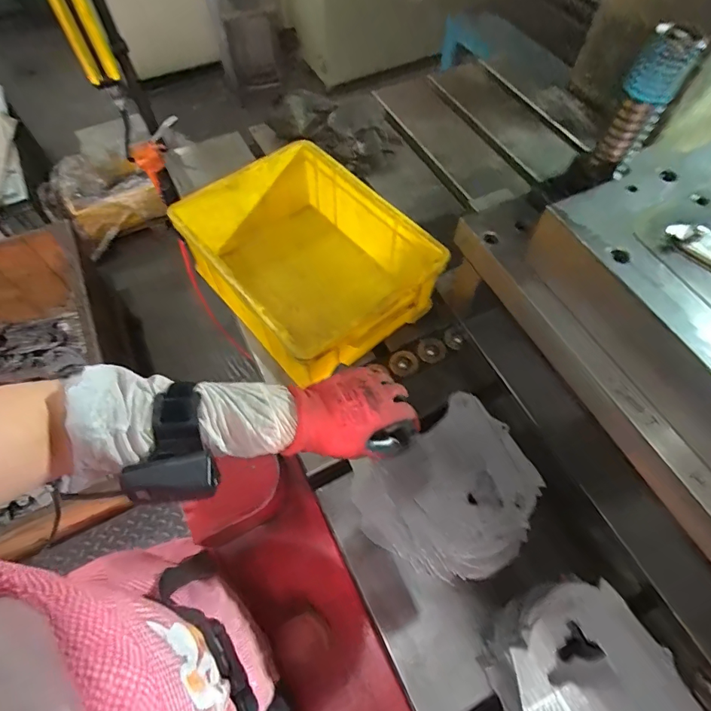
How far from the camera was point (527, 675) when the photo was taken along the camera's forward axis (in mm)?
366

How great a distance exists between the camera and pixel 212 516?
1.636ft

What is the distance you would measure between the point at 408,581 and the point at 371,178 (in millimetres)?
736

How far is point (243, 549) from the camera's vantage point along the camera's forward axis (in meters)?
0.550

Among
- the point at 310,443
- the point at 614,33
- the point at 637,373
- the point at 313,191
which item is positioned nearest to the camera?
the point at 310,443

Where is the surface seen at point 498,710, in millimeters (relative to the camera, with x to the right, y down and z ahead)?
(153, 378, 462)

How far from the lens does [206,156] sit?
93.1 cm

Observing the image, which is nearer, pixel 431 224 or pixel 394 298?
pixel 394 298

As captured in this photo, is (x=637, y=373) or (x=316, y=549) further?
(x=316, y=549)

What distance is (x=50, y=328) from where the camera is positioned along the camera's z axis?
1.997 m

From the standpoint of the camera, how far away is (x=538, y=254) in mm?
487

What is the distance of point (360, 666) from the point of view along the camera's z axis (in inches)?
20.16

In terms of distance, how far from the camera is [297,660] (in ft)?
1.542

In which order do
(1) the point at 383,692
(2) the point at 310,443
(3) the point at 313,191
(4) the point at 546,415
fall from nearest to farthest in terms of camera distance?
(2) the point at 310,443, (1) the point at 383,692, (4) the point at 546,415, (3) the point at 313,191

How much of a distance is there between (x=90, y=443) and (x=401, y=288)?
1.298ft

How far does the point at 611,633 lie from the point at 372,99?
38.15 inches

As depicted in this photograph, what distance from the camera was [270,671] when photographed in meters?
0.410

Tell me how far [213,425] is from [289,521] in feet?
0.846

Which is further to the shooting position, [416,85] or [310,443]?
[416,85]

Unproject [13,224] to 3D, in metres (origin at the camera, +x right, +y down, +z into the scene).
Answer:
(-1.700, -0.654, 2.159)

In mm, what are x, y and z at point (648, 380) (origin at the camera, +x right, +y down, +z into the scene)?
(287, 25, 425)

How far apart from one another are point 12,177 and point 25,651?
8.452ft

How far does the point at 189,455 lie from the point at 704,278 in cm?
48.6
